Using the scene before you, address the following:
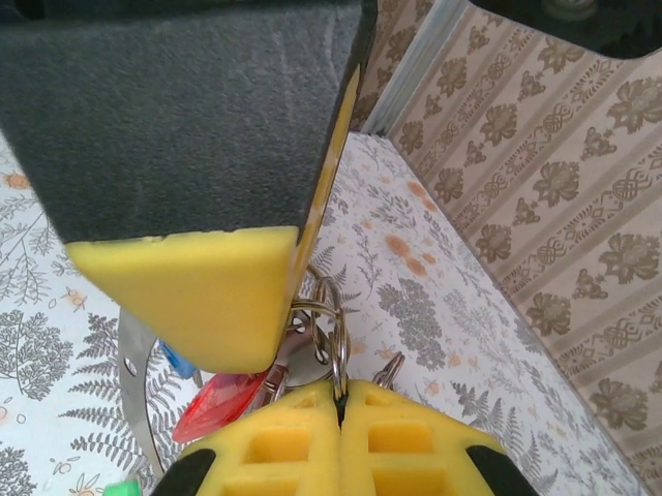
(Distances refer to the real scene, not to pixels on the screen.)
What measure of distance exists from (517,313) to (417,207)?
233 millimetres

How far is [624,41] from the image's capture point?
8.9cm

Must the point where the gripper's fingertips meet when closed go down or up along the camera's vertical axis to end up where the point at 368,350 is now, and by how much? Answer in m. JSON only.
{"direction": "down", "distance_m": 0.075}

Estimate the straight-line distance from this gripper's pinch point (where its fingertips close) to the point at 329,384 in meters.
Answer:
0.009

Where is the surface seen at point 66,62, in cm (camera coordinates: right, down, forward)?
(-3.6, -2.5, 5.3)

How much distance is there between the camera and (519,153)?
2.092ft

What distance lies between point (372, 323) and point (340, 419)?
0.396 m

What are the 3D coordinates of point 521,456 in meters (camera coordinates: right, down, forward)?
(0.202, 0.225, 0.430)

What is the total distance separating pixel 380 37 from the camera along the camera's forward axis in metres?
0.721

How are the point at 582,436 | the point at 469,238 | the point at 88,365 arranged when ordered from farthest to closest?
the point at 469,238, the point at 582,436, the point at 88,365

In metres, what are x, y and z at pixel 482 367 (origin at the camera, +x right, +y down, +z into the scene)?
(0.183, 0.147, 0.495)

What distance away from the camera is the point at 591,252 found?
556mm

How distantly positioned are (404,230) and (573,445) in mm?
346

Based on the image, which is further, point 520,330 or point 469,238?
point 469,238

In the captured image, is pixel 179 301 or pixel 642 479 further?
pixel 642 479

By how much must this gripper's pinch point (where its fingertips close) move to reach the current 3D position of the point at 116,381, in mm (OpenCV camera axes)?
(-168, 67, 213)

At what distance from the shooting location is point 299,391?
0.273ft

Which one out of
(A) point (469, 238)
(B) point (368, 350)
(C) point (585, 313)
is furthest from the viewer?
(A) point (469, 238)

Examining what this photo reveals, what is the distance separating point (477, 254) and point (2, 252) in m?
0.642

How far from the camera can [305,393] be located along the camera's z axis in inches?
3.25

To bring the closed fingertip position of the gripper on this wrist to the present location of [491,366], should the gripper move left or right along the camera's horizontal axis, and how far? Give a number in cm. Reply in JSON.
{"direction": "right", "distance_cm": 19.7}

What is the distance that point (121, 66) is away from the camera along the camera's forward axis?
53 mm

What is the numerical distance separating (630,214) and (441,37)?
17.72 inches

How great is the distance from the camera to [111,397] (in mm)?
298

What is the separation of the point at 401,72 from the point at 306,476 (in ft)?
2.728

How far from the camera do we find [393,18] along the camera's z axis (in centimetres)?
70.0

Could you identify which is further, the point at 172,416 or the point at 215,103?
the point at 172,416
